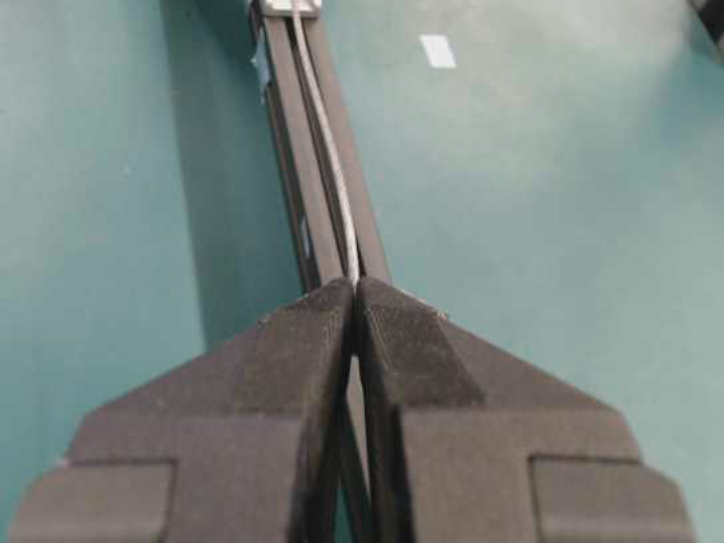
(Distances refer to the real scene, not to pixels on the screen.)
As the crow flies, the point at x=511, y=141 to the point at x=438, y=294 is 79 mm.
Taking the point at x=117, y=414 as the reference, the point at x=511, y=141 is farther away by 254 mm.
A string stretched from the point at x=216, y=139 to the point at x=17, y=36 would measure 81 mm.
